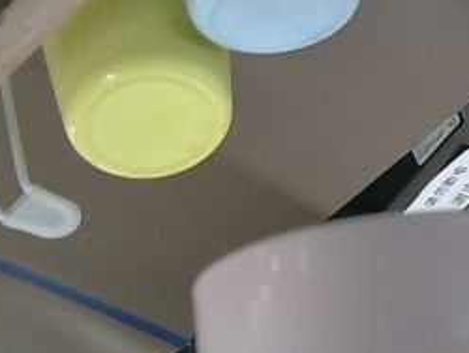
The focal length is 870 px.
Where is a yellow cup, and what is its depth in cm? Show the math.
Pixel: (139, 79)
Opposite edges: (61, 112), (200, 34)
Span in pixels = sqrt((200 - 61)^2 + (112 - 34)^2) = 159 px
True span ≈ 5.4 cm
Depth = focal length * true span / span in pixels = 870 * 5.4 / 159 = 29.5 cm
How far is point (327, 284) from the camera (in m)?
0.099
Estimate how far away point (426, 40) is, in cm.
52.4
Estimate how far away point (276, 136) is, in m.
0.543
